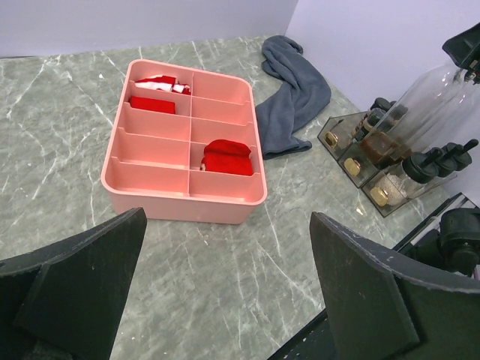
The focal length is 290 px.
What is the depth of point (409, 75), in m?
0.729
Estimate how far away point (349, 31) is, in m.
0.811
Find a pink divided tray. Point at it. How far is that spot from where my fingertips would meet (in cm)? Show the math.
Where the fingertips would meet: pixel (227, 216), depth ≈ 14.9 cm
Pink divided tray: pixel (151, 172), depth ≈ 44.7 cm
Ahead = object depth − fingertip depth = 44.7 − 14.9 = 29.8 cm
Right of the fingertips ≈ -12.8 cm
Down from the fingertips ≈ -3.3 cm
Total distance = √(ahead² + right² + down²) = √(29.8² + (-12.8)² + (-3.3)²) = 32.6 cm
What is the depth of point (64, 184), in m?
0.456
